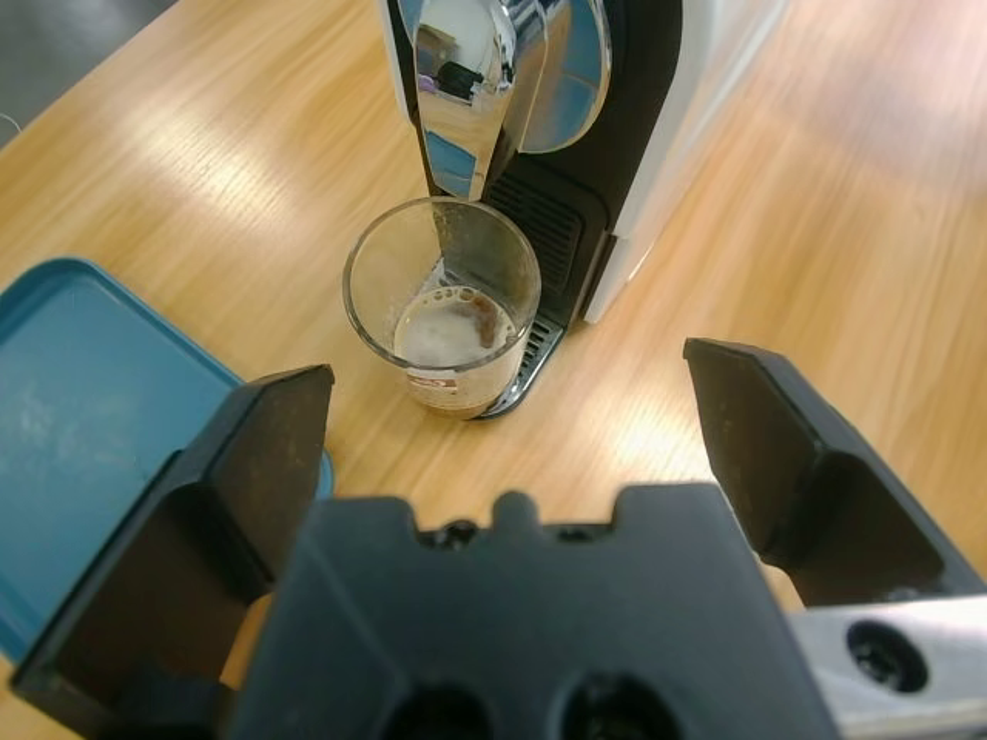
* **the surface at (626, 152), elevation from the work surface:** 148 mm
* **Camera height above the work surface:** 257 mm
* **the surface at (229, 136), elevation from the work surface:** 0 mm
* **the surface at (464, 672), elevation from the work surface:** 210 mm
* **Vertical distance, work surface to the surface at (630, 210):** 126 mm
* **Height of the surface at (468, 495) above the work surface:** 0 mm
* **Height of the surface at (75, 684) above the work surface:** 196 mm
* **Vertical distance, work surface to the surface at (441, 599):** 206 mm
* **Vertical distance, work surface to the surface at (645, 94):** 167 mm
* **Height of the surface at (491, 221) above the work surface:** 106 mm
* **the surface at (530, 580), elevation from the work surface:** 205 mm
